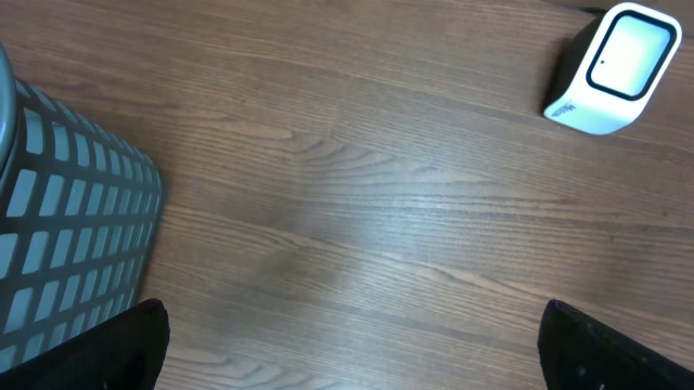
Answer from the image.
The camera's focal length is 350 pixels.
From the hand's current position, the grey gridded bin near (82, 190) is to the left.
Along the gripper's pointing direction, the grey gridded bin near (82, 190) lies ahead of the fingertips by 15.1 centimeters.
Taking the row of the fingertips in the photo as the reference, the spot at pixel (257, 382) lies below it.
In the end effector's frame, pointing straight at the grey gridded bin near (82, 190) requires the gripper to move down.
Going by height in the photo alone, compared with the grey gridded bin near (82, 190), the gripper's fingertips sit lower.
